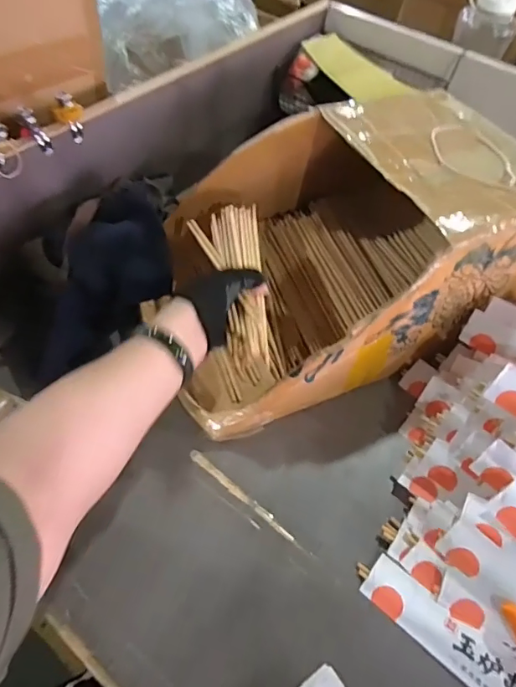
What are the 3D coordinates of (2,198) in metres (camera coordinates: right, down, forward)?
(-0.305, -0.173, 0.552)

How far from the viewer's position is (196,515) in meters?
0.511

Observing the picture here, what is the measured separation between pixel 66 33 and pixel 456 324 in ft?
2.003

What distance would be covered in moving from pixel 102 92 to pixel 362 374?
0.534m

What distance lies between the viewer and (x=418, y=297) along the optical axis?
530 mm

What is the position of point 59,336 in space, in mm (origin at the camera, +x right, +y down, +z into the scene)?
(-240, -9, 565)

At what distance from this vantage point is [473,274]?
55.2 cm

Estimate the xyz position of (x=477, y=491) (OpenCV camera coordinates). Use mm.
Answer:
(228, 154, 516)

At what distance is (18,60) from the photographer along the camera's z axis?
55.7 centimetres

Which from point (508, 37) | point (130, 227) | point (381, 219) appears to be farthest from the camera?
point (508, 37)

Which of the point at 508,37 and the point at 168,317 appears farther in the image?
the point at 508,37

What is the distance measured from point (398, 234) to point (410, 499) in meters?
0.392

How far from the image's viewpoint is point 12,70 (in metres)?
0.560

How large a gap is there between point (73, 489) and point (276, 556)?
24.1cm

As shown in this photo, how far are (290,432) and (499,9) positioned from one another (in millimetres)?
815

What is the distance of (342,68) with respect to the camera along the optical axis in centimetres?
81.8

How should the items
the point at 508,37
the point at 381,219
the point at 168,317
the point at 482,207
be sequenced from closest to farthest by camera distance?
the point at 168,317 < the point at 482,207 < the point at 381,219 < the point at 508,37

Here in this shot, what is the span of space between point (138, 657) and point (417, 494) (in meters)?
0.325

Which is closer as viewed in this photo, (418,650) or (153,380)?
(153,380)

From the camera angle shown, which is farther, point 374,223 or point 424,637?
point 374,223

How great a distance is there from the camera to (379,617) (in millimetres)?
477

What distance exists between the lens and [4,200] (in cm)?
55.4

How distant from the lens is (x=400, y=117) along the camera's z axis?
0.626 m
